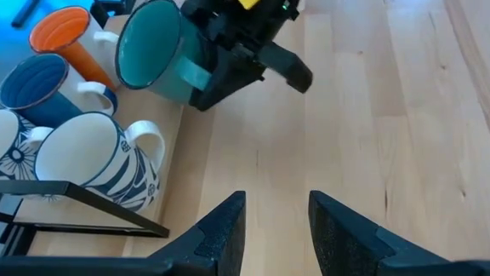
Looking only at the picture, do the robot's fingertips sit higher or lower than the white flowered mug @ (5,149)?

Lower

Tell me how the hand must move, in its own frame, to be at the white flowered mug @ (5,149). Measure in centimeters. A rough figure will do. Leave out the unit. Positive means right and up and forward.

-26, -4, 17

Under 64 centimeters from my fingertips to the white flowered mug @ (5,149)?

Yes

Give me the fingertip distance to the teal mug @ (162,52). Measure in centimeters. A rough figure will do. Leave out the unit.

27

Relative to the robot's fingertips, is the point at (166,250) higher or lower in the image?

Lower

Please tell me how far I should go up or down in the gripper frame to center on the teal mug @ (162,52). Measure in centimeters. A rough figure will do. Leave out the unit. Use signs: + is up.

6

